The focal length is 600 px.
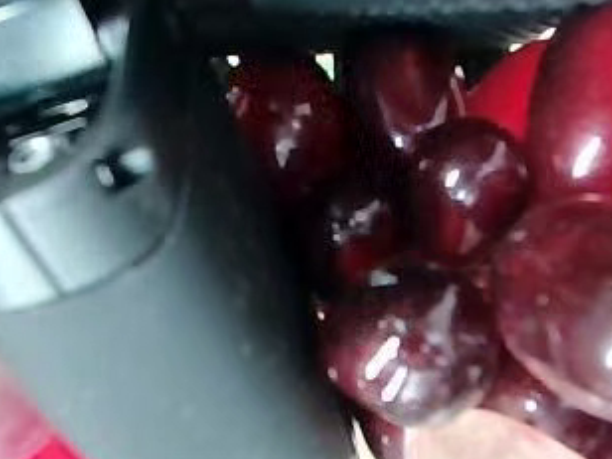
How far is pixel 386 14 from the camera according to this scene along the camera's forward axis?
0.08 meters

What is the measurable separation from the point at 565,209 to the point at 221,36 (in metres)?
0.05

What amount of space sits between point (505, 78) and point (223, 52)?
4.2cm

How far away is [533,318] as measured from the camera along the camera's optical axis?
6.9 cm

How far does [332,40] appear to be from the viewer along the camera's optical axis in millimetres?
85

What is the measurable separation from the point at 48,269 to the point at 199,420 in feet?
0.09

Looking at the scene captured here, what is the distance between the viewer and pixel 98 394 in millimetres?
65

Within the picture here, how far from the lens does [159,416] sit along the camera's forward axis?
0.07 m

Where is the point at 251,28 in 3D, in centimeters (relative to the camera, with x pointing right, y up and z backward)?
(-0.7, 2.5, -7.4)

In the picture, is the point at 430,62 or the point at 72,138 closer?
the point at 72,138

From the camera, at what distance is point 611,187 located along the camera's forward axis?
0.07 metres

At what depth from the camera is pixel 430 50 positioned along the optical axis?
0.09 m

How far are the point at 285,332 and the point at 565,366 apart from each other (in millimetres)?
33

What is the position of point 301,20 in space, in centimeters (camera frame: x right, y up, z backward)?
(-0.1, 2.6, -7.4)

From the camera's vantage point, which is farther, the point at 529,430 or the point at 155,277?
the point at 529,430

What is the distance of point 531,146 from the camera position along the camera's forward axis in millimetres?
80
